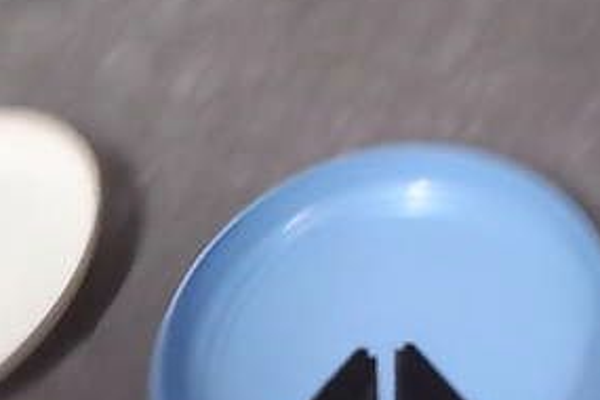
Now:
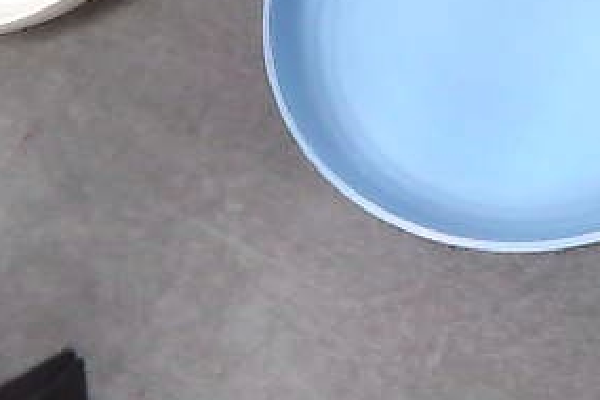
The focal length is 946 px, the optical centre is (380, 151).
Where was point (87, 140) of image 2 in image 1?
out of view
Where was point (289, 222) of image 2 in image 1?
out of view
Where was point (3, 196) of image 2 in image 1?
out of view
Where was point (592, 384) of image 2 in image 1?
out of view
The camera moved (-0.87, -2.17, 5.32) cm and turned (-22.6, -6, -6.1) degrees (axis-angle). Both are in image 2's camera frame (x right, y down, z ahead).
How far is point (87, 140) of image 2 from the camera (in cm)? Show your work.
Match in image 1: out of view, so can't triangulate
Depth by eye ≈ 40.0 cm
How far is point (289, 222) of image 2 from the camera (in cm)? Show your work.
Match in image 1: out of view, so can't triangulate
Depth by eye ≈ 36.3 cm
